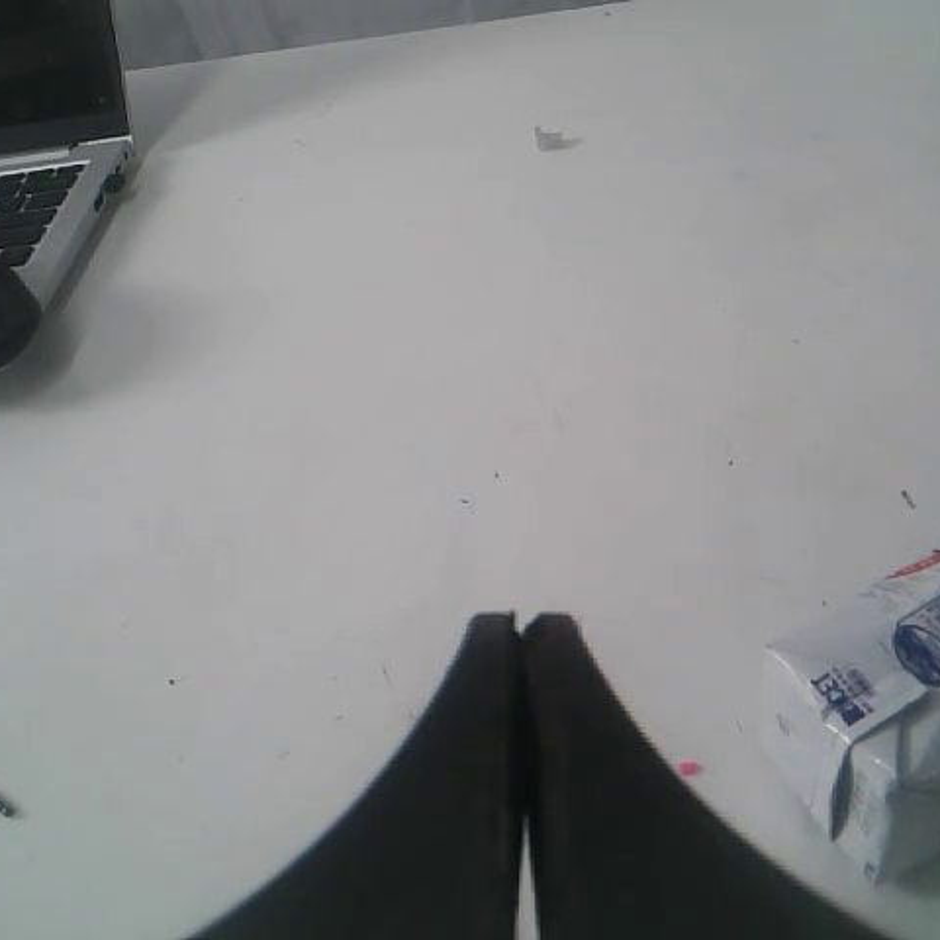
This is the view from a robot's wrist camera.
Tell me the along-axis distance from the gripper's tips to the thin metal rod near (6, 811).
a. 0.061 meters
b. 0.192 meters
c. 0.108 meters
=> c
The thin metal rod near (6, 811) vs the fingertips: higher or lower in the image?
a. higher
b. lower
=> b
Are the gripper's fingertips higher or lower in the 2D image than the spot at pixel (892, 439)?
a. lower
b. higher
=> a
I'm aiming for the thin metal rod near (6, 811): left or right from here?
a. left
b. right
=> a
